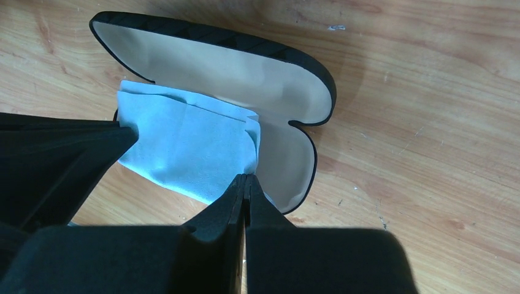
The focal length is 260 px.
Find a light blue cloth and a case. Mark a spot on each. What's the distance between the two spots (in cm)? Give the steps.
Light blue cloth: at (195, 146), depth: about 17.2 cm
Case: at (226, 64), depth: about 16.4 cm
Gap in the image plane: about 5.5 cm
Depth gap = 17.2 - 16.4 = 0.8 cm
Total distance = sqrt(gap in the image plane^2 + depth gap^2) = sqrt(5.5^2 + 0.8^2) = 5.6 cm
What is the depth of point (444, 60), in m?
0.132
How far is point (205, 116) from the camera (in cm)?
16.8
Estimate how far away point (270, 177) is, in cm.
17.0
